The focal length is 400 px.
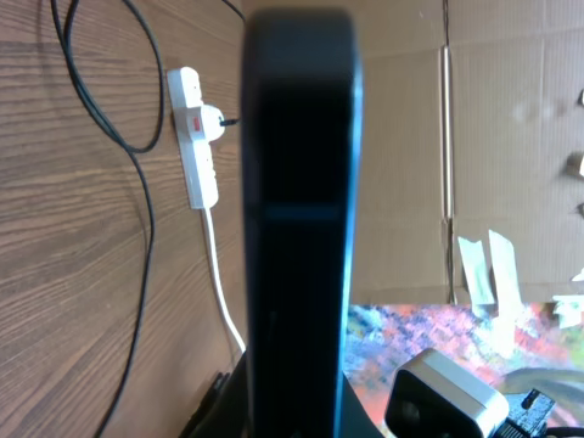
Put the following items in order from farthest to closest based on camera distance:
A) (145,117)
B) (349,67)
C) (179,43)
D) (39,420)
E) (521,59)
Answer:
(521,59) → (179,43) → (145,117) → (39,420) → (349,67)

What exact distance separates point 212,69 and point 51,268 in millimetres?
484

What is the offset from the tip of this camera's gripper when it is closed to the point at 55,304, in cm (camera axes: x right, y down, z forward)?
(-20.8, 4.1, 25.1)

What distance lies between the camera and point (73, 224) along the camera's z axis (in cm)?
37.2

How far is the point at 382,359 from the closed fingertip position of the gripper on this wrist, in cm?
105.7

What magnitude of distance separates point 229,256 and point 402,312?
51.9 cm

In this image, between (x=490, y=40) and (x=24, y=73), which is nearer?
(x=24, y=73)

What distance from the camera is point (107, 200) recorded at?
42.1 cm

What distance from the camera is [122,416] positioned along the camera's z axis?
422 mm

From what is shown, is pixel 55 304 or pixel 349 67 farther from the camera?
pixel 55 304

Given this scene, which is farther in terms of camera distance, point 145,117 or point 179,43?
point 179,43

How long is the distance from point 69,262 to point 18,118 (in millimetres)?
131

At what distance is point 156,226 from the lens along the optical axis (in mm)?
509

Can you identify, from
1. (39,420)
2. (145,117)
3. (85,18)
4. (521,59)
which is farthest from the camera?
(521,59)

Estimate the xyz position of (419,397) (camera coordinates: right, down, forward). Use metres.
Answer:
(0.057, 0.080, 0.176)

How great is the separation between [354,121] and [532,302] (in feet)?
3.52

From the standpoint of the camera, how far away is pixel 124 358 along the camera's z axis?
433 millimetres

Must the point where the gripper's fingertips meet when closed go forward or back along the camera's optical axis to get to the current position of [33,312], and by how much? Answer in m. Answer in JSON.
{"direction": "forward", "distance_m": 0.229}

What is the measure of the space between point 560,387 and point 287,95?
1235 mm

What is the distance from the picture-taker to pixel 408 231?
95.4 centimetres

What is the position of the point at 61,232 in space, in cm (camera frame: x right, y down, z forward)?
(-20.9, 1.3, 35.9)

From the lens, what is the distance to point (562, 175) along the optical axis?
85.3 centimetres

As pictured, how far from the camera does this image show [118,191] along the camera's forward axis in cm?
44.0

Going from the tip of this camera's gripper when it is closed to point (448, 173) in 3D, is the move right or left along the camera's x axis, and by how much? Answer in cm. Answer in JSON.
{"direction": "right", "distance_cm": 35.9}

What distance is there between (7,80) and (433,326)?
991 millimetres

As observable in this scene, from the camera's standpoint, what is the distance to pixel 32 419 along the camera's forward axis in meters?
0.32

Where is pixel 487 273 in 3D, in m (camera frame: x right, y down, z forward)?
(0.468, 0.130, 0.939)
